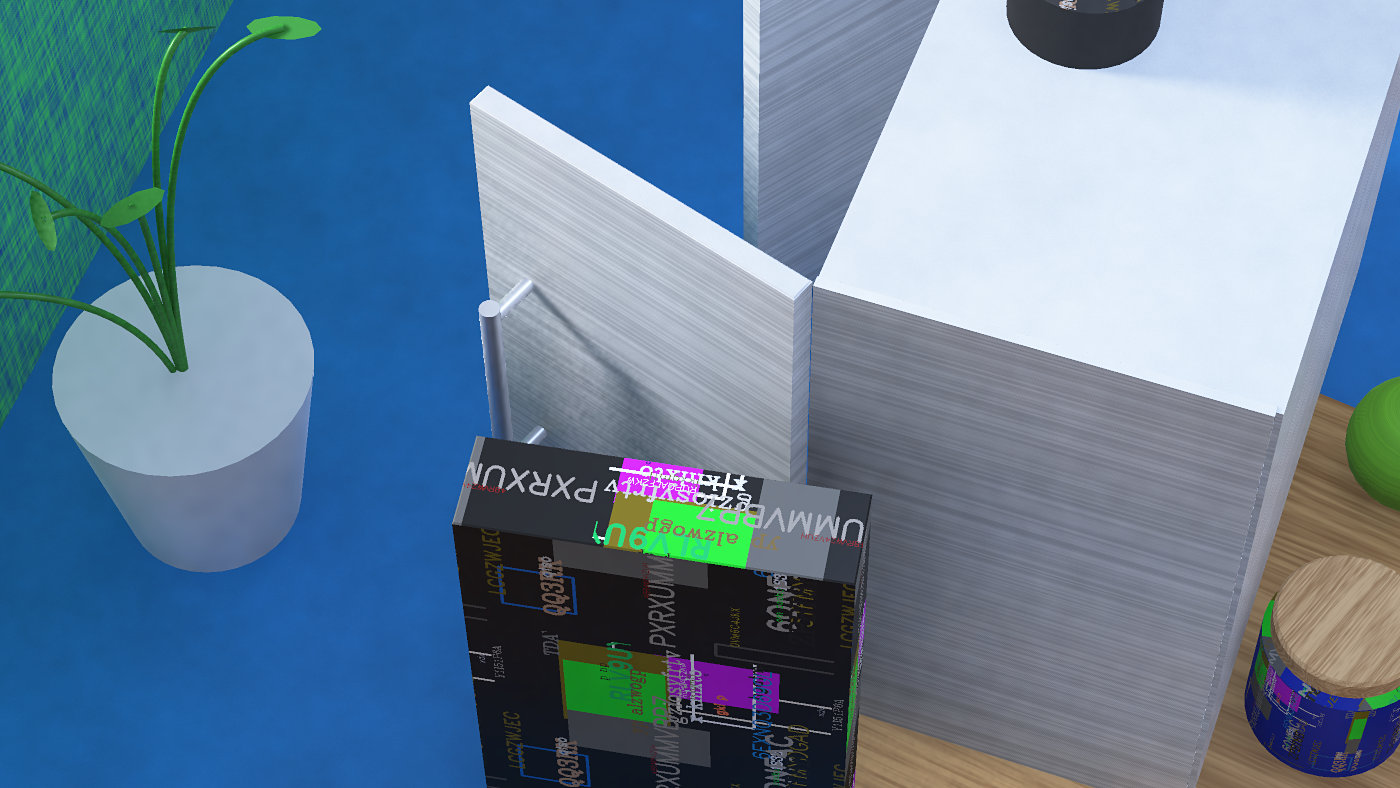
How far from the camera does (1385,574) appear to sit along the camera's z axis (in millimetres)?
1691

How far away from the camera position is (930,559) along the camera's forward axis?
160.8 cm

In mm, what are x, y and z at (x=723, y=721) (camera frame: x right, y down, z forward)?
(12, 164, 1593)

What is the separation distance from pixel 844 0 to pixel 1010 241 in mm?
302

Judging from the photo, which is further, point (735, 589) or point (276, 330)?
point (276, 330)

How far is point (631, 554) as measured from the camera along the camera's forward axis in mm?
1483

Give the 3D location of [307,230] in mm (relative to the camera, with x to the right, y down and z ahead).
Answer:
(-243, -101, 1962)

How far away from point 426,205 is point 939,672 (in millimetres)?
488

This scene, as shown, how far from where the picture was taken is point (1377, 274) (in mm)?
1934

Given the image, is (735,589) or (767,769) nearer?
(735,589)

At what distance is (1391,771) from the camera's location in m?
1.732

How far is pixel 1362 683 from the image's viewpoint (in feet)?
5.422

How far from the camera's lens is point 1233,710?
1755 millimetres

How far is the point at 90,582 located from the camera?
181.3 centimetres

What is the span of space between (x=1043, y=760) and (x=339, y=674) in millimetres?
394

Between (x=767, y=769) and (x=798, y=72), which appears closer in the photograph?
(x=767, y=769)

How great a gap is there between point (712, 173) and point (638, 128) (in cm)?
6.0
